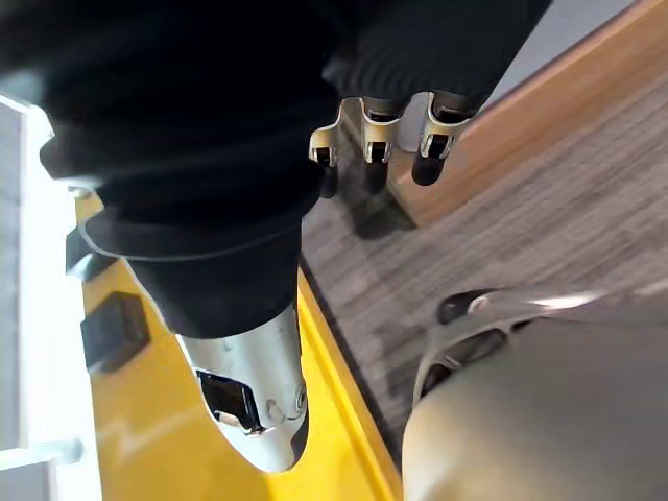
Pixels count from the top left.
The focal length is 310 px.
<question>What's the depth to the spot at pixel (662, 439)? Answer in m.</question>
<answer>In this image, the depth of the spot at pixel (662, 439) is roughly 0.102 metres.</answer>
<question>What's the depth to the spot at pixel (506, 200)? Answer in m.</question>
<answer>In this image, the depth of the spot at pixel (506, 200) is roughly 0.579 metres.</answer>
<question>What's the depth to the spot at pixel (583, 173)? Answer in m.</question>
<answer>In this image, the depth of the spot at pixel (583, 173) is roughly 0.539 metres.</answer>
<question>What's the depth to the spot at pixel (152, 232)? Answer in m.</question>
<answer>In this image, the depth of the spot at pixel (152, 232) is roughly 0.051 metres.</answer>
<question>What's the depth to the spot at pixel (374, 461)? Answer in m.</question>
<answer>In this image, the depth of the spot at pixel (374, 461) is roughly 0.361 metres.</answer>
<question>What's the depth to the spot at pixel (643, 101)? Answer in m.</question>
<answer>In this image, the depth of the spot at pixel (643, 101) is roughly 0.528 metres.</answer>
